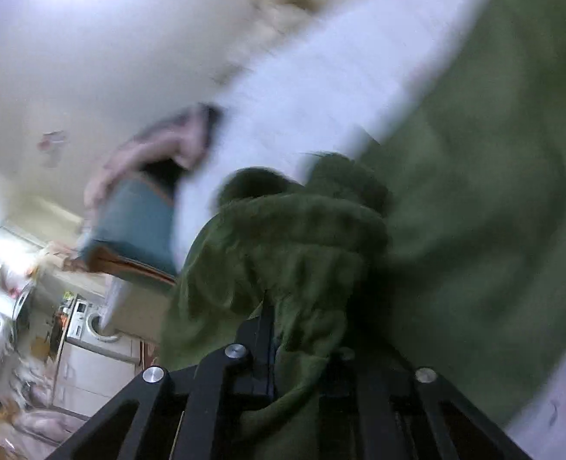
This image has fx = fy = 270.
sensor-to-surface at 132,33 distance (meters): 1.04
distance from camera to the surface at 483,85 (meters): 0.16
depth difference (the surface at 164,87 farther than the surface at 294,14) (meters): 0.58
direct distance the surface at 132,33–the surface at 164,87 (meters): 0.44
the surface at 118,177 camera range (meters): 0.82
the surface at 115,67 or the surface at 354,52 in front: surface at 354,52
